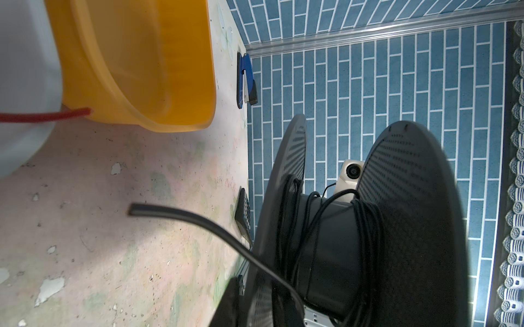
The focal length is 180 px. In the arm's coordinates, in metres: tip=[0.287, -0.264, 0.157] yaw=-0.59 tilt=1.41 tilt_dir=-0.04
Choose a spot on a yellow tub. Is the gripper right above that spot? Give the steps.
Yellow tub: at (135, 51)
Going straight down, the gripper lands at: (33, 267)
Error right in the image: about 0.065 m
Error up in the image: about 0.185 m
Image right, in the arm's axes = (cos(yaw), sin(yaw)) = (cos(-0.59), sin(-0.59)) = (0.831, -0.556)
Image up, in the arm's axes = (-sin(yaw), cos(yaw)) = (0.556, 0.831)
Move = error right * image right + error up * image up = 0.065 * (0.831, -0.556) + 0.185 * (0.556, 0.831) = (0.157, 0.118) m
Target = tip + move = (0.287, -0.264) + (0.157, 0.118) = (0.444, -0.146) m
Length of the move = sqrt(0.157^2 + 0.118^2) = 0.196 m
Lined up (within 0.02 m)? 0.196 >= 0.02, so no
